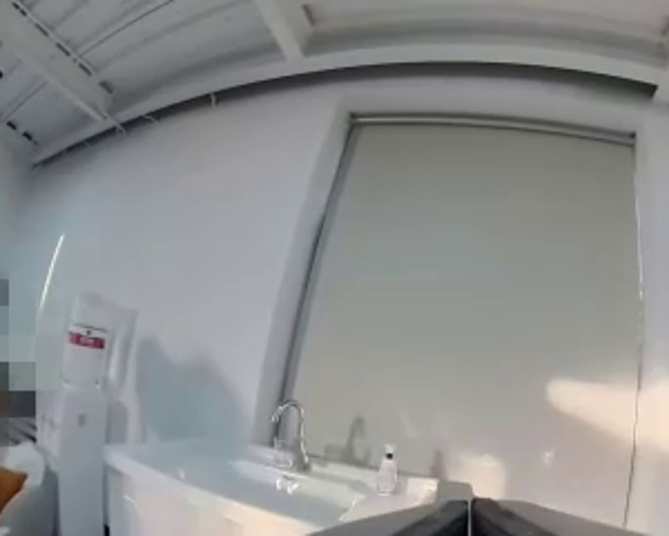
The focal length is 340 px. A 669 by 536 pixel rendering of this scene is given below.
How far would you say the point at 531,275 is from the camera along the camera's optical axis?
49.85 inches

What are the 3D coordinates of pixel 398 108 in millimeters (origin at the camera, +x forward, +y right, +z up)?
(1894, 309, 914)

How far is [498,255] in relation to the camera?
1363mm

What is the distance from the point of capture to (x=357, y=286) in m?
1.569

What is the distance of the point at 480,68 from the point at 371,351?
1596 mm

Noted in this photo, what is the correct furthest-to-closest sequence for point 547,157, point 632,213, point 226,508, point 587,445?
point 547,157 > point 632,213 > point 587,445 > point 226,508

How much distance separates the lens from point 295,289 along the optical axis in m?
1.646

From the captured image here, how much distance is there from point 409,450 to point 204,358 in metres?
1.023

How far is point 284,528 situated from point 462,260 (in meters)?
1.211

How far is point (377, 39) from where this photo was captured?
1.730 m

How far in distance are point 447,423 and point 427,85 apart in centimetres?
168.7

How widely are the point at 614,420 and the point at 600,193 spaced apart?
110.0cm

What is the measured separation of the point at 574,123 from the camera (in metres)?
1.479

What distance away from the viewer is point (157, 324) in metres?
1.831

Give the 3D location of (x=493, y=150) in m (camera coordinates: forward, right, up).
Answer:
(1.610, 0.772, 0.643)

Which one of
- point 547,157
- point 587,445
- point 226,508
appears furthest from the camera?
point 547,157

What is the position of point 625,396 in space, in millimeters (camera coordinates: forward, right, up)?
(901, 1109, -474)

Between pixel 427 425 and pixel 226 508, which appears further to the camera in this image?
pixel 427 425

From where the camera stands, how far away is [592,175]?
134.9 cm

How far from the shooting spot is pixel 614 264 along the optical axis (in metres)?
1.132

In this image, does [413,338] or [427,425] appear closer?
[427,425]

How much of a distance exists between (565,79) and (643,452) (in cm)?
187.0

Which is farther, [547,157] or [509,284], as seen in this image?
[547,157]
